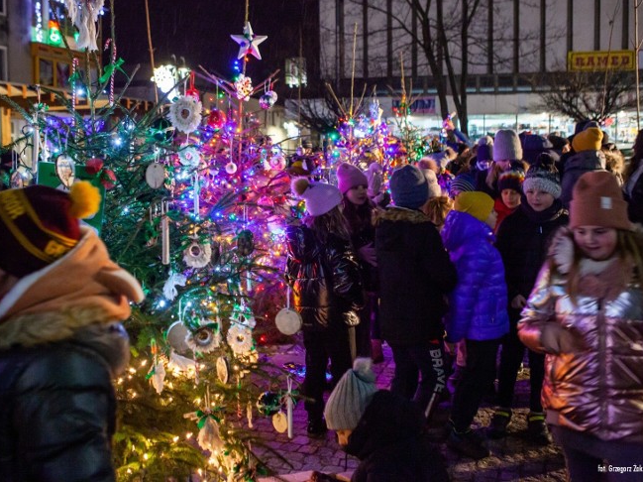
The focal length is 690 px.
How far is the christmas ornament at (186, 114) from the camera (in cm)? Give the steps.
Opposite edges: (186, 94), (186, 134)
True size ≈ 22.0 cm
Size in the image = 134 − 94 = 40 px
Distance from the camera = focal length × true size / size in the image = 690 × 22.0 / 40 = 379.5 cm
